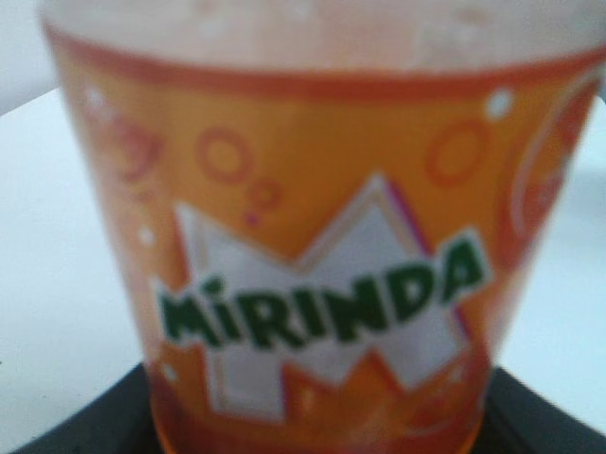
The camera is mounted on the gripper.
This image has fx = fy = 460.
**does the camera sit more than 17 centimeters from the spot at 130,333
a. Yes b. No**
a

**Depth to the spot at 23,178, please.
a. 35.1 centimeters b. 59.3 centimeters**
a

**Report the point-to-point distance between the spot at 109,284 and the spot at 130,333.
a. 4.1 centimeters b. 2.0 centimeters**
a

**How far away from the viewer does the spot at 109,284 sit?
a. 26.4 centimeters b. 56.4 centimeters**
a

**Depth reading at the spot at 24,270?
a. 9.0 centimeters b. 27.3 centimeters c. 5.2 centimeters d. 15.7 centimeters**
b

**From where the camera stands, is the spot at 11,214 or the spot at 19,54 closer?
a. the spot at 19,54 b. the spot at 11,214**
b

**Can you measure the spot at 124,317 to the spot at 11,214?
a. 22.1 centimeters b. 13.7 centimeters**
b

